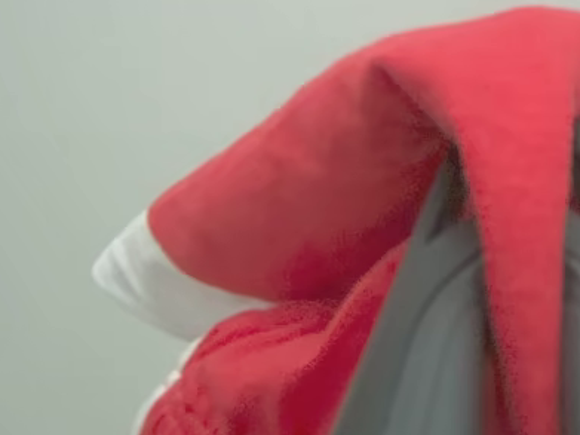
pixel (60, 368) depth (from camera): 0.794 m.
depth reading for pixel (119, 110): 0.665 m.
d(pixel (64, 61), pixel (34, 413)): 0.347 m.
measured depth of pixel (64, 61): 0.674 m.
